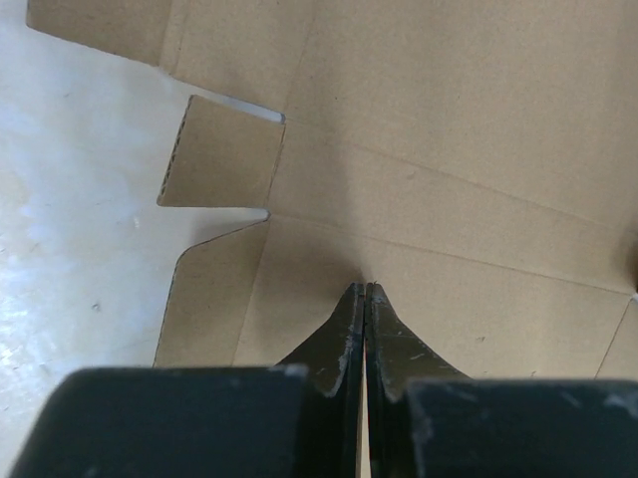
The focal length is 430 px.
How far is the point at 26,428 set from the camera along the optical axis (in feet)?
0.444

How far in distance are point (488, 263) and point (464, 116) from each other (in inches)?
2.40

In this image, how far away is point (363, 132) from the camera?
13.8 centimetres

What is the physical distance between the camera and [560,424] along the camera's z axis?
2.9 cm

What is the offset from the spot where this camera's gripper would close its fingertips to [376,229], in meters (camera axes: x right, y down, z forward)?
(0.004, -0.023, 0.001)

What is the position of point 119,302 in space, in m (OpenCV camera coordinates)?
(-0.058, 0.018, 0.132)

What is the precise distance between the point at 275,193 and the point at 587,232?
0.464 feet

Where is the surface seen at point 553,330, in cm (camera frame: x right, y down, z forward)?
(11.2, 4.4, 19.4)

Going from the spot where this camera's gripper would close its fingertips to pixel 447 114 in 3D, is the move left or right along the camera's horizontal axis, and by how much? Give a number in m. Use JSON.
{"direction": "right", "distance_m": 0.028}

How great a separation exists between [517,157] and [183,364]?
14.0 cm

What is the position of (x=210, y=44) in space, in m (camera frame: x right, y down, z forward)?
(-0.028, -0.052, 0.117)

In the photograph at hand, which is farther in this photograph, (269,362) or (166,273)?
(269,362)

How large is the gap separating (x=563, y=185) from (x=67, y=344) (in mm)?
185

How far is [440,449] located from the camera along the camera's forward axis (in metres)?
0.030

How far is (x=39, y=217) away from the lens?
12.0cm

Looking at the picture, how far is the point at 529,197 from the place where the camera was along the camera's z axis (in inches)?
6.52

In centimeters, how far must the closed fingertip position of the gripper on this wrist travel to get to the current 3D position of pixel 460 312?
5.0

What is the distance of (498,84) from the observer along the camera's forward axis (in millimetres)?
146

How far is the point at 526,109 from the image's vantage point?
0.152 metres

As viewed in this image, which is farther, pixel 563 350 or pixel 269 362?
pixel 563 350

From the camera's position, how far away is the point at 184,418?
0.106 ft

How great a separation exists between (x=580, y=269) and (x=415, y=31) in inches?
5.20

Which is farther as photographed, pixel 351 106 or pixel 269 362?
pixel 269 362

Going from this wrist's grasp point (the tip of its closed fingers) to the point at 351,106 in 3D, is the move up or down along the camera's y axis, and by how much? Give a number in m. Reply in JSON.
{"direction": "up", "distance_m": 0.061}

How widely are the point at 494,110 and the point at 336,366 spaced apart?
0.116 m

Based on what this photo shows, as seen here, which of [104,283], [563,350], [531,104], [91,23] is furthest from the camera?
[563,350]

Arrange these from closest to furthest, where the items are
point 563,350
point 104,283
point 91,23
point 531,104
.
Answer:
1. point 91,23
2. point 104,283
3. point 531,104
4. point 563,350
